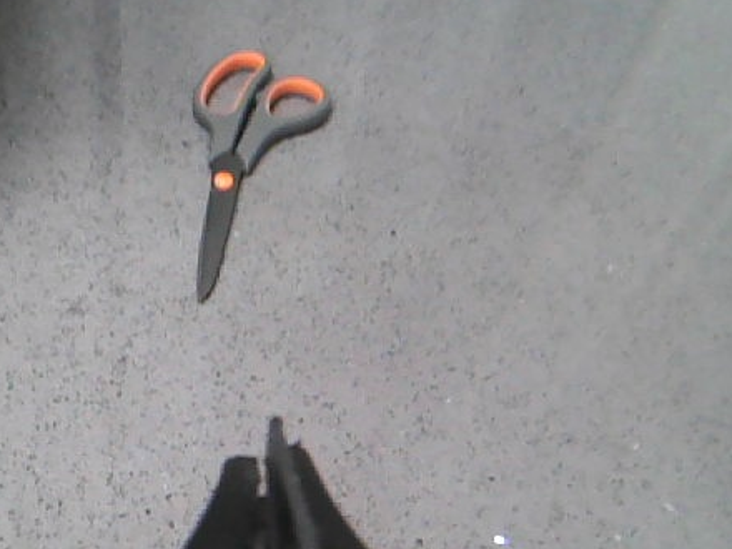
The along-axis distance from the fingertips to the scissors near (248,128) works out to thirty-six centimetres.
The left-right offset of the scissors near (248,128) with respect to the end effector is one centimetre left.
